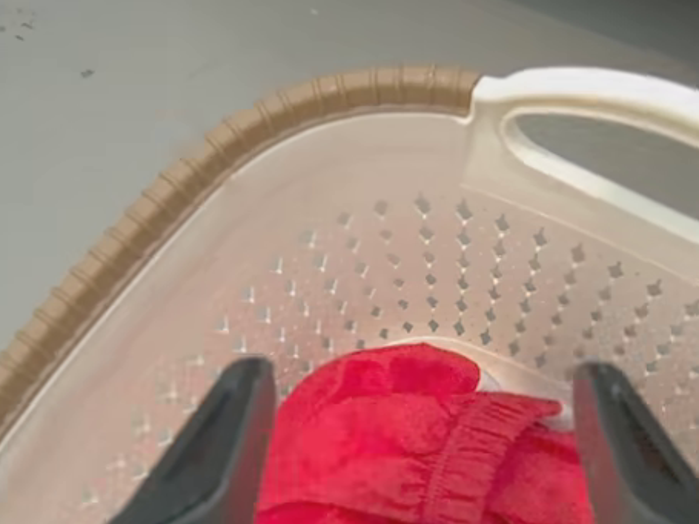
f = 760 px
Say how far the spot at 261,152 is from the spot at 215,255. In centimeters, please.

About 3.0 centimeters.

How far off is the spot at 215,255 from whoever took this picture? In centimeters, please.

About 20.5 centimeters.

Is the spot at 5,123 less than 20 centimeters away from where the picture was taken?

No.

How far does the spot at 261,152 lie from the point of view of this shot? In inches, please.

About 7.8 inches.

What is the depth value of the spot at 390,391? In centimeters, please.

About 24.6 centimeters.

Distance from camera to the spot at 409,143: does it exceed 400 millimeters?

No.

